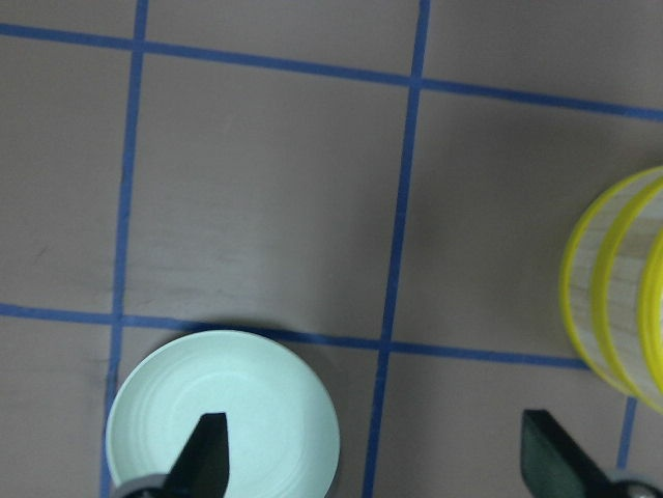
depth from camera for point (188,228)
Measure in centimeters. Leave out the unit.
42.6
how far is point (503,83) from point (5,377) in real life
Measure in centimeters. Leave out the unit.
51.9
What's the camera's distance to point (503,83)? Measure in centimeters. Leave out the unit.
42.9
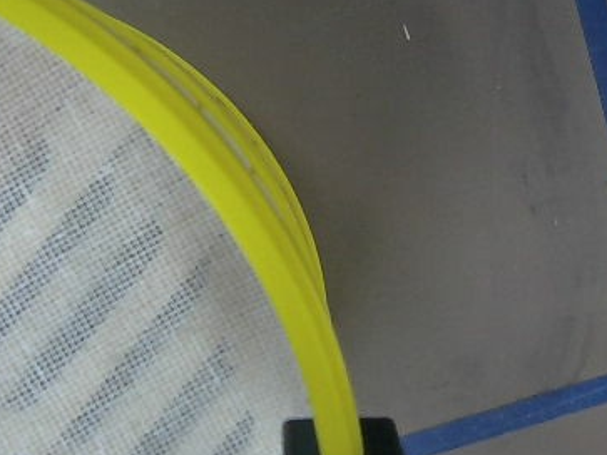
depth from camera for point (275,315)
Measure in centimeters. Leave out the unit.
15.3
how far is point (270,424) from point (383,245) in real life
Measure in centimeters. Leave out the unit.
11.3
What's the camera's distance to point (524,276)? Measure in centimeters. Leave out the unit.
26.6
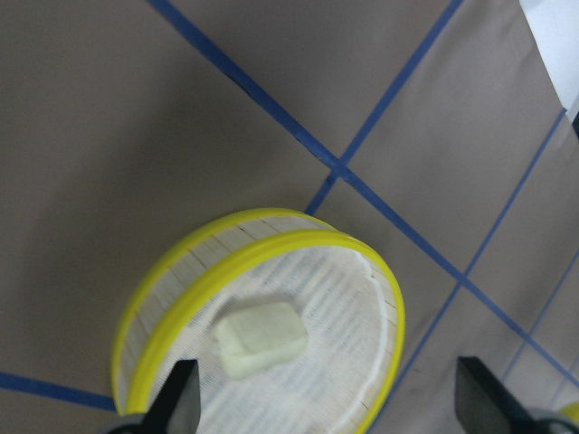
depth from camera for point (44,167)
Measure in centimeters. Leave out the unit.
23.1
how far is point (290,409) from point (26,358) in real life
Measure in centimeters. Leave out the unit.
20.2
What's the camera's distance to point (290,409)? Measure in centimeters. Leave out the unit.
35.2
